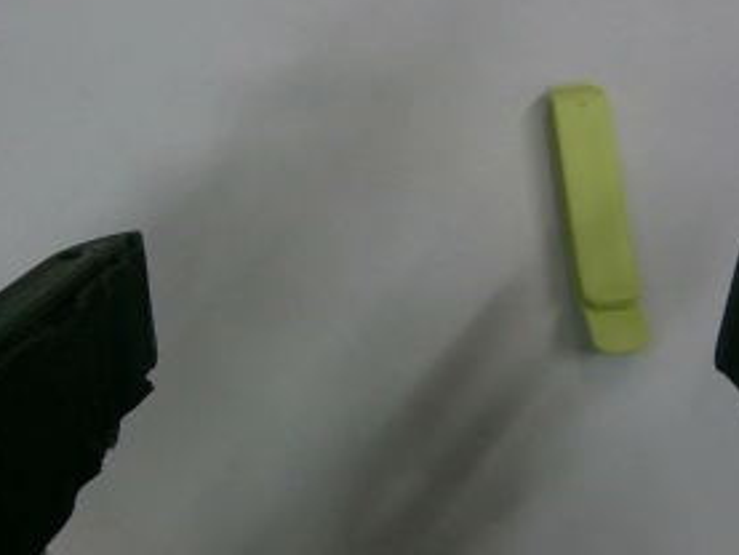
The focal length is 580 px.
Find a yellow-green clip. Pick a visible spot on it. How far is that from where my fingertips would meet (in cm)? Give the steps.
Where the fingertips would meet: pixel (431, 273), depth ≈ 11.4 cm
Yellow-green clip: pixel (596, 233), depth ≈ 13.7 cm
Forward = object depth - fingertip depth = 13.7 - 11.4 = 2.3 cm
Right of the fingertips ≈ 4.1 cm
Down from the fingertips ≈ -0.8 cm
Straight-line distance = √(forward² + right² + down²) = √(2.3² + 4.1² + (-0.8)²) = 4.8 cm
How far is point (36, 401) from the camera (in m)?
0.064
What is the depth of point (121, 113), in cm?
15.9
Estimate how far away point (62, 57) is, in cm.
16.1
